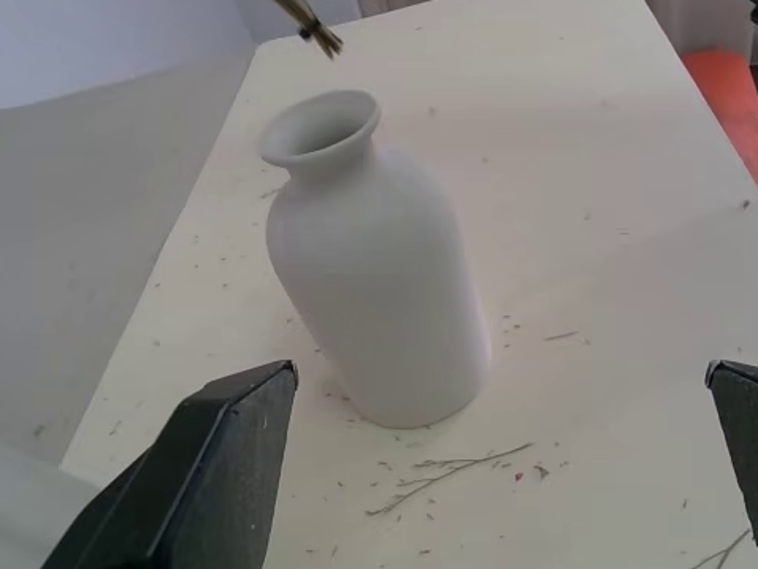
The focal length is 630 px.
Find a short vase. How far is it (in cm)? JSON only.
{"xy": [379, 278], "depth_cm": 22.6}
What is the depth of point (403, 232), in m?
0.222
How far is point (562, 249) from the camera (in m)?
0.348
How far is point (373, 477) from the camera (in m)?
0.276
